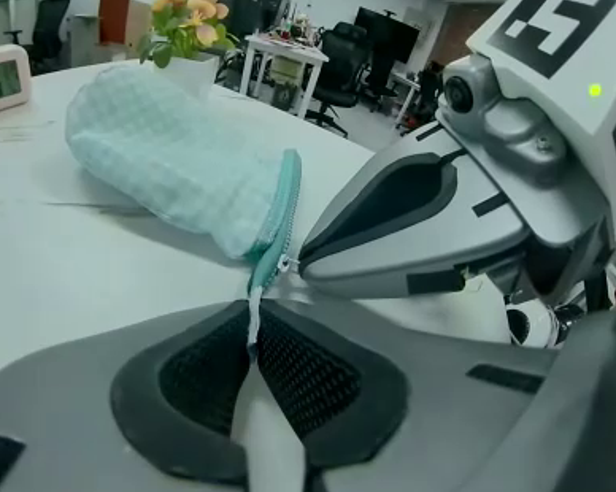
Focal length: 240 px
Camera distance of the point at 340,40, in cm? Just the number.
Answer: 177.8
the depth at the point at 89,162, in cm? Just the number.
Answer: 10.1
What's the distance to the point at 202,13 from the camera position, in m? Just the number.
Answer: 0.162
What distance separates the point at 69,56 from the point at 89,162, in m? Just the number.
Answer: 3.249
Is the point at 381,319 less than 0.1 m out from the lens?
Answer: no
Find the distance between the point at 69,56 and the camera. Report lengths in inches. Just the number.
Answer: 47.6
